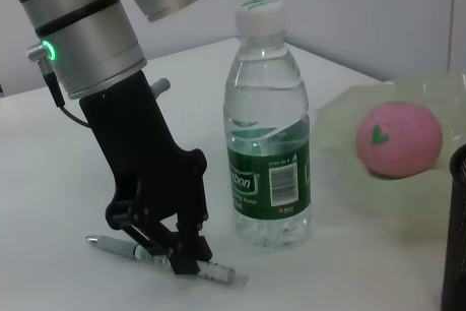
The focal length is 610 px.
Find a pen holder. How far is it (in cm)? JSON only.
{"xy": [460, 302], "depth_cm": 35.3}
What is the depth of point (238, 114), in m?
0.42
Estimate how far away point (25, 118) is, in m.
0.80
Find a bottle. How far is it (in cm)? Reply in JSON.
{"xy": [266, 101], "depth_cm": 41.3}
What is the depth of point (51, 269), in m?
0.49
